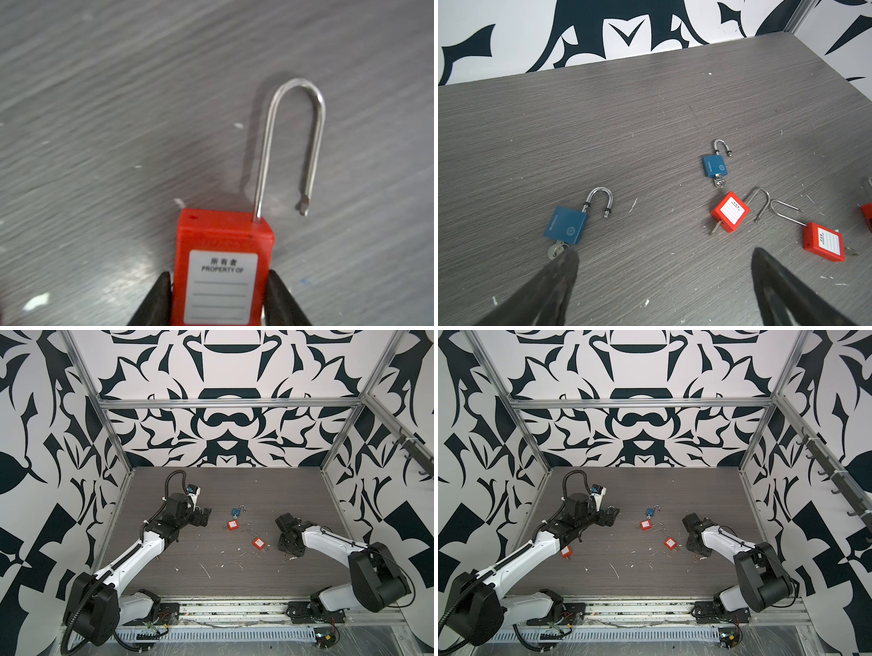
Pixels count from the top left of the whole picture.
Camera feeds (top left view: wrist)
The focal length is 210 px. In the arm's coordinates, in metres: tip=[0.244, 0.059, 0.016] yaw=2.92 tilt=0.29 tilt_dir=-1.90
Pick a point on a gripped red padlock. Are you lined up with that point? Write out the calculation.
Gripped red padlock: pixel (223, 241)
Spot straight below the gripper: (216, 280)
Error right in the picture ≈ 0.003 m
Error up in the picture ≈ 0.023 m
Picture right, in the arm's axes = (cos(yaw), sin(yaw)) = (cos(2.92), sin(2.92)) = (-0.976, 0.220)
Picture up, in the arm's axes = (-sin(yaw), cos(yaw)) = (-0.220, -0.976)
Move = error right × picture right + error up × picture up = 0.003 × (-0.976, 0.220) + 0.023 × (-0.220, -0.976) = (-0.008, -0.022) m
Target = tip + move = (0.244, 0.059) + (-0.008, -0.022) = (0.236, 0.037) m
Distance to move = √((-0.008)² + (-0.022)²) = 0.023 m
Lined up (within 0.02 m)? 0.023 ≥ 0.02, so no
